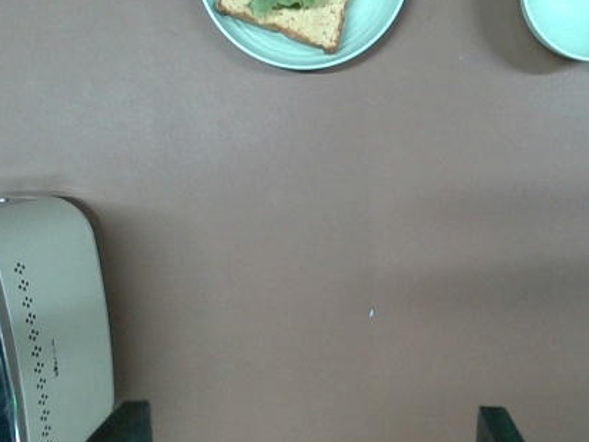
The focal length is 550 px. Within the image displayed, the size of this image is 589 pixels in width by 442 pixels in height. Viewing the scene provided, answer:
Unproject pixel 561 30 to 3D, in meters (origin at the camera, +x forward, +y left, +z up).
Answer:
(0.491, -0.247, 0.177)

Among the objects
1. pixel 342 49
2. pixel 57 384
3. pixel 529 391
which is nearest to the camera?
pixel 57 384

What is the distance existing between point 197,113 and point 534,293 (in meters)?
0.383

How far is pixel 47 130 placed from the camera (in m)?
0.571

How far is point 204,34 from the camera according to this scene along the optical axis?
0.543m

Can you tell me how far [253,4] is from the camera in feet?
1.653

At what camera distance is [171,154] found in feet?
1.842

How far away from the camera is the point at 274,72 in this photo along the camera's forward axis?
541 mm

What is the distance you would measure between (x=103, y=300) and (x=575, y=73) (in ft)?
1.680

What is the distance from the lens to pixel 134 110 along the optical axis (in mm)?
559

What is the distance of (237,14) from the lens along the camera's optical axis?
51.7cm

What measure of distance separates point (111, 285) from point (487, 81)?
1.405ft

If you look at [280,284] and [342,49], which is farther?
[280,284]

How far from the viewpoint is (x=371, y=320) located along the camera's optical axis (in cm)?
56.2

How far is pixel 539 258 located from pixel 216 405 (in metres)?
0.370

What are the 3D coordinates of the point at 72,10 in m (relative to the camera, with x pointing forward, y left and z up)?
(0.553, 0.212, 0.202)

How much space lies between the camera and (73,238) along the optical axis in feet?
1.725

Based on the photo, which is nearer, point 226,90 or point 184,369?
point 226,90

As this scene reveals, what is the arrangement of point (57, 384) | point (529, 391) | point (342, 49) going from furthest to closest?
point (529, 391)
point (342, 49)
point (57, 384)

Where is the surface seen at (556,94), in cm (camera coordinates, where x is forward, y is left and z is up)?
(51.6, -25.6, 12.3)

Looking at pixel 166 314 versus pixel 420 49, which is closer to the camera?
pixel 420 49

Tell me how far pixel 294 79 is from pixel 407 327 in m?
0.273

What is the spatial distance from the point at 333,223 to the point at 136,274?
20.8 cm
